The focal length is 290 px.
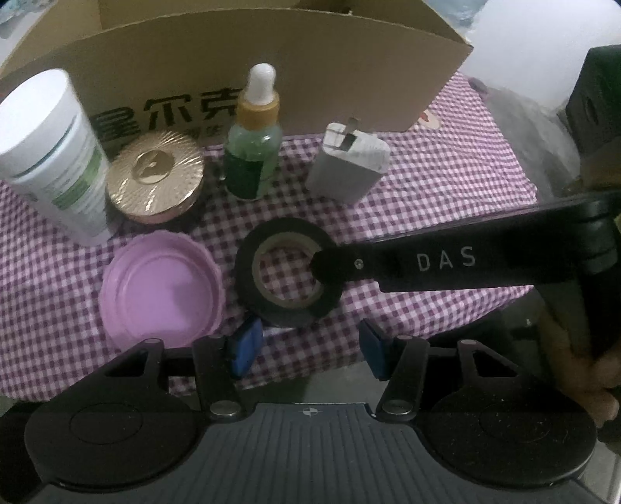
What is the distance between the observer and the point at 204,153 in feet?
0.618

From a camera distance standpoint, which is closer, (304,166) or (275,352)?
(275,352)

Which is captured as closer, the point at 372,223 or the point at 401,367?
the point at 401,367

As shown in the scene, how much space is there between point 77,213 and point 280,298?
4.92 inches

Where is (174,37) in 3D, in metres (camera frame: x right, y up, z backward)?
(-0.064, 0.102, -0.095)

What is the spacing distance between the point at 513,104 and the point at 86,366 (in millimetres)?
2072

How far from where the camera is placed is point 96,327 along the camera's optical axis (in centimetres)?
13.4

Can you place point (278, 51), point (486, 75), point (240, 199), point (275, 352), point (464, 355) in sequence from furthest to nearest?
point (486, 75) > point (240, 199) > point (275, 352) > point (278, 51) > point (464, 355)

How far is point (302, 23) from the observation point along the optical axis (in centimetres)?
11.3

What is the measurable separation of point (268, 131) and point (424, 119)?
0.685 ft

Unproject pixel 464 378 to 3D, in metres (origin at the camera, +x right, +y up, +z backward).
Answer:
(0.041, -0.034, -0.067)

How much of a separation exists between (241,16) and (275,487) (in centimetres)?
16.5

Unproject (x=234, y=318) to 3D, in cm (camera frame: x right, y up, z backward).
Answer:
(-4.4, -3.6, -15.8)

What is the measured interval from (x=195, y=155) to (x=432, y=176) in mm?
196

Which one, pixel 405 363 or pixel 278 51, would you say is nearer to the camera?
pixel 405 363

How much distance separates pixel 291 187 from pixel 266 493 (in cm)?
18.4

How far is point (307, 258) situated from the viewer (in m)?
0.180

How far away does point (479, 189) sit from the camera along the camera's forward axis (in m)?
0.254

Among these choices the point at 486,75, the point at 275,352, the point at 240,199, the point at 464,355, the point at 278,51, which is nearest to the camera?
the point at 464,355

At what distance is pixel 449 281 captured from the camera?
0.274 ft

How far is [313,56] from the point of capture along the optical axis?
5.41 inches

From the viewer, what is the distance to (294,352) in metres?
0.163

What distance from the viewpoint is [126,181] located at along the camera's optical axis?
12.7cm
